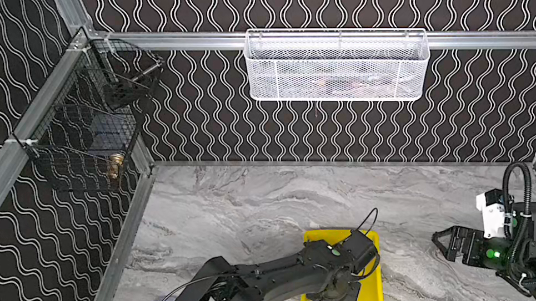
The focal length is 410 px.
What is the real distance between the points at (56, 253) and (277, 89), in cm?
57.9
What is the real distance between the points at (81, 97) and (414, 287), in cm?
89.1
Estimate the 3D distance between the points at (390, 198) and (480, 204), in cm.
38.5
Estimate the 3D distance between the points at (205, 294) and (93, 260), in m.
0.617
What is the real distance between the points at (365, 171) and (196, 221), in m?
0.497
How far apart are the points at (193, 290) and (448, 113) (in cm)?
88.3
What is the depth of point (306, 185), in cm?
118.2
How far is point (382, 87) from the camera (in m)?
0.915
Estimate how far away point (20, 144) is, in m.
0.709
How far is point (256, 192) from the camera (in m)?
1.164
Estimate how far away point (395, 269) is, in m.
1.011
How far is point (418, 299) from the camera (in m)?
0.963
